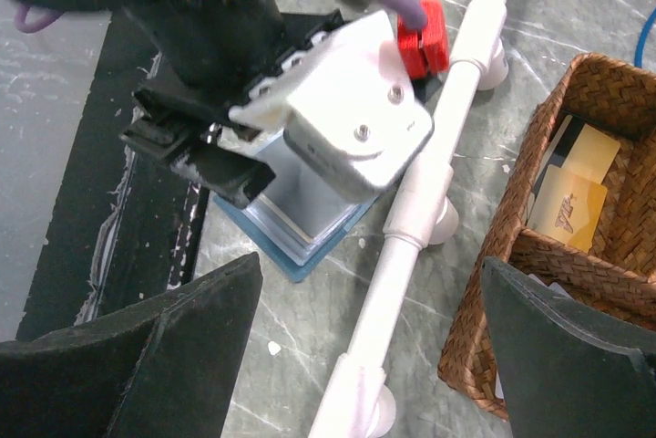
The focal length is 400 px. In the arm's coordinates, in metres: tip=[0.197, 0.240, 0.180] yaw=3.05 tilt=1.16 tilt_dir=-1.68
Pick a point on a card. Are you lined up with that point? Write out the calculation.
Card: at (565, 212)
Going straight down, the gripper lands at: (371, 296)
Error right in the image ≈ 0.162 m
Error up in the image ≈ 0.073 m
Image right, in the arm's axes = (cos(yaw), sin(yaw)) = (cos(3.05), sin(3.05)) = (-0.996, 0.091)
Image up, in the arm's axes = (-sin(yaw), cos(yaw)) = (-0.091, -0.996)
Move = error right × image right + error up × image up = 0.162 × (-0.996, 0.091) + 0.073 × (-0.091, -0.996) = (-0.168, -0.058) m
Target = tip + move = (0.197, 0.240) + (-0.168, -0.058) = (0.029, 0.182) m
Distance to move = √((-0.168)² + (-0.058)²) = 0.178 m
Lined up (within 0.02 m)? 0.178 ≥ 0.02, so no
